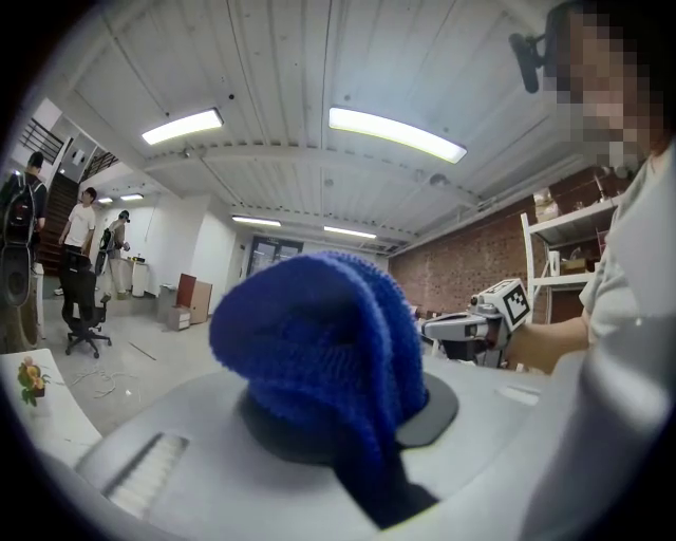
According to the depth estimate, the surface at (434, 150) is one hundred nine centimetres from the camera.
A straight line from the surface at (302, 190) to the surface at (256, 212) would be one hundred sixty-three centimetres long.
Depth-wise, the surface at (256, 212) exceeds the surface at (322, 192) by eighty centimetres.
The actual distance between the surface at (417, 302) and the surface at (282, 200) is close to three hundred seventy-seven centimetres.
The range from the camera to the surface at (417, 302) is three hundred forty-four centimetres.
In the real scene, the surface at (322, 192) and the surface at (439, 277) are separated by two hundred seventy-six centimetres, point to point.
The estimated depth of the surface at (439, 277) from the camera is two hundred eighty-three centimetres.
